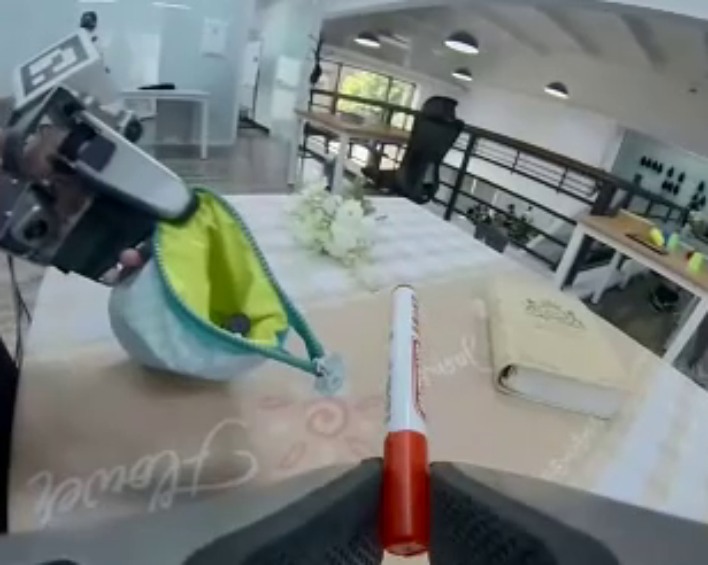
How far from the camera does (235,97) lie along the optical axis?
4.423 m

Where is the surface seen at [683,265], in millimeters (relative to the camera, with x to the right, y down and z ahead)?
(1600, -99, 1246)

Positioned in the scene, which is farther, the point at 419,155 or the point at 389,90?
the point at 389,90

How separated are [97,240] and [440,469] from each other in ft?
0.805

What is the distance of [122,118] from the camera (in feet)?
0.771

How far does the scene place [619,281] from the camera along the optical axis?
278.9cm

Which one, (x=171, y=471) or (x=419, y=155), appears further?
(x=419, y=155)

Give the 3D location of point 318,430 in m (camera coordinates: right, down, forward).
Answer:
(-0.031, 0.122, 0.274)

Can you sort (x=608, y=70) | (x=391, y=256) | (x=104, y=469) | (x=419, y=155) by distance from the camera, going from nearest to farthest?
(x=104, y=469) → (x=391, y=256) → (x=419, y=155) → (x=608, y=70)

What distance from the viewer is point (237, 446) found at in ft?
0.811

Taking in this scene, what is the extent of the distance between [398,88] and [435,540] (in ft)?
19.571

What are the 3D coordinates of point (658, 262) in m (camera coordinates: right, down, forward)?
(1.408, -0.104, 1.248)

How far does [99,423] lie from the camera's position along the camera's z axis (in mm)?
238

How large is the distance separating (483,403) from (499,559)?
289 millimetres

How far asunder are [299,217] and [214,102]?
476.3 centimetres

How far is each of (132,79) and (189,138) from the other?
1.055m

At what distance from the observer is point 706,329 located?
1416 mm

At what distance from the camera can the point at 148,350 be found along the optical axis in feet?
0.688

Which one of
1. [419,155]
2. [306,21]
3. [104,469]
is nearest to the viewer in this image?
[104,469]

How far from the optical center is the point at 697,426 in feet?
1.019

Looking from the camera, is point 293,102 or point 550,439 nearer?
point 550,439

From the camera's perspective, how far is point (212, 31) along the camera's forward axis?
151.92 inches

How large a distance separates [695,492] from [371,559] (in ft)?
1.315
